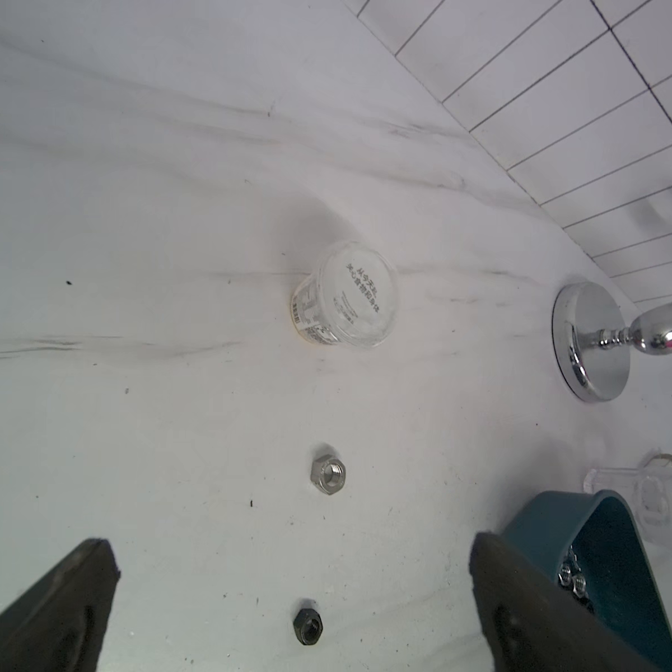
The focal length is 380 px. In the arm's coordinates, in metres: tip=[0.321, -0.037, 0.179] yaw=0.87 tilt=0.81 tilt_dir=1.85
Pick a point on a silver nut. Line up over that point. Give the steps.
Silver nut: pixel (327, 470)
Going straight down, the gripper lands at: (150, 467)
Error right in the picture ≈ 0.132 m
Error up in the picture ≈ -0.010 m
Picture right, in the arm's axes = (cos(yaw), sin(yaw)) = (cos(0.87), sin(0.87)) = (0.645, 0.764)
Picture up, in the arm's axes = (-sin(yaw), cos(yaw)) = (-0.764, 0.645)
Move = error right × picture right + error up × picture up = 0.132 × (0.645, 0.764) + (-0.010) × (-0.764, 0.645) = (0.093, 0.094) m
Target = tip + move = (0.321, -0.037) + (0.093, 0.094) = (0.414, 0.057) m
Length of the move = √(0.093² + 0.094²) = 0.132 m
Lined up already (within 0.02 m)? 0.132 ≥ 0.02, so no
